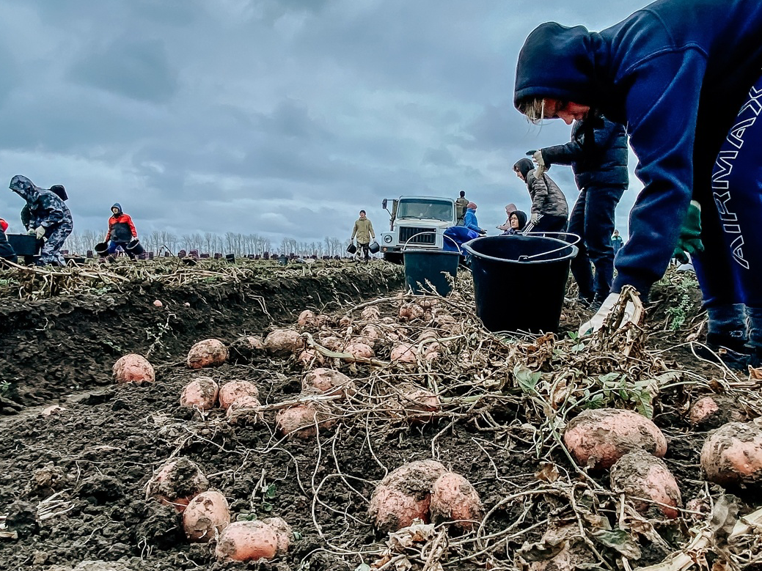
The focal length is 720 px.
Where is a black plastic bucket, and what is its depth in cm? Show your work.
Pixel: (520, 280)
Endpoints: (466, 242), (561, 311)
Size in the image = sqrt((561 - 466)**2 + (311 - 242)**2) = 117 px
Physical size ~ 36.5 cm
Depth = focal length * physical size / size in the image = 720 * 36.5 / 117 = 224.6 cm
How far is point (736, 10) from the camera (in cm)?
182.3
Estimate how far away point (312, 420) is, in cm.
147.0
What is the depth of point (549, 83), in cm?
190.1
